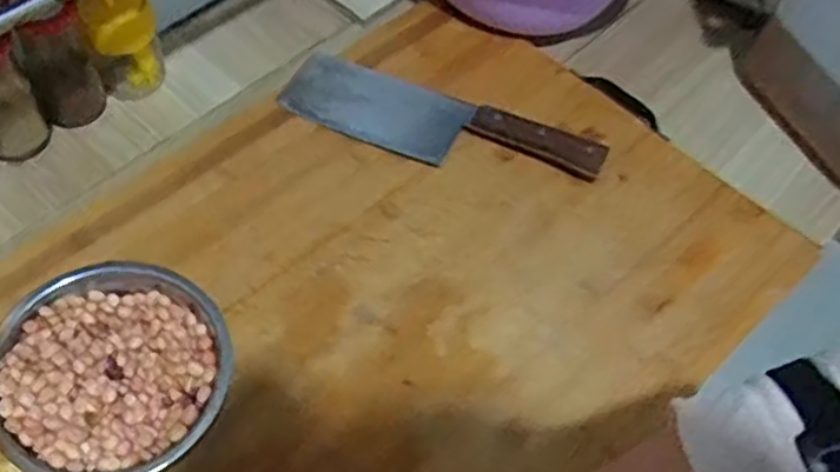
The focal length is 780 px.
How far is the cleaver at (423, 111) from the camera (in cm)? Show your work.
Edge pixels: (290, 81), (595, 181)
Actual size ≈ 29.1 cm
Size in the image = sqrt((595 - 290)^2 + (181 - 81)^2) = 321 px
Depth = focal length * actual size / size in the image = 780 * 29.1 / 321 = 70.7 cm
